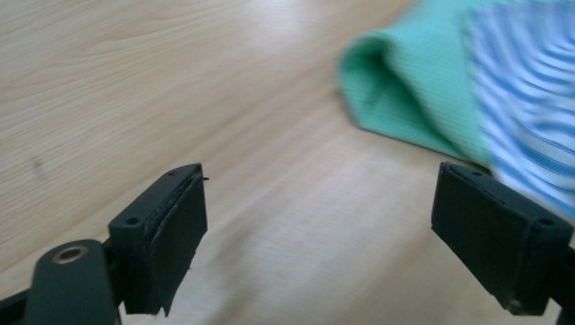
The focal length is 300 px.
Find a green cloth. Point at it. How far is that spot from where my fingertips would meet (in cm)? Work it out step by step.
Where the fingertips would meet: pixel (312, 182), depth ~ 11.4 cm
Green cloth: pixel (404, 77), depth ~ 13.6 cm
Forward = object depth - fingertip depth = 13.6 - 11.4 = 2.2 cm
Right of the fingertips ~ 4.4 cm
Down from the fingertips ~ -4.7 cm
Straight-line distance = sqrt(forward**2 + right**2 + down**2) = sqrt(2.2**2 + 4.4**2 + (-4.7)**2) = 6.8 cm
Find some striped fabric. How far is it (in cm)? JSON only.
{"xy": [521, 31], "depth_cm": 16.3}
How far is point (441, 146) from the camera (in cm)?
14.0
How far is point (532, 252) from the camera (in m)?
0.063
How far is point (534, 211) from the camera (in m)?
0.066
